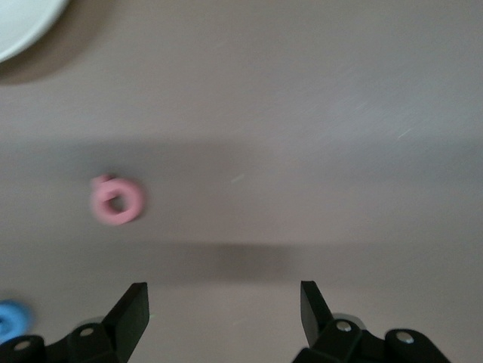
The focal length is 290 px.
Query: What up/down adjustment of the end effector, in its own frame, centers it on the plate at (26, 19)?
Result: up: 16.5 cm
Query: What direction, left or right, puts the gripper in line with the plate at (26, 19)?
Result: left
Query: Along the tool's pointing axis, how far past the tip is the plate at (26, 19)?
Result: 5.2 cm
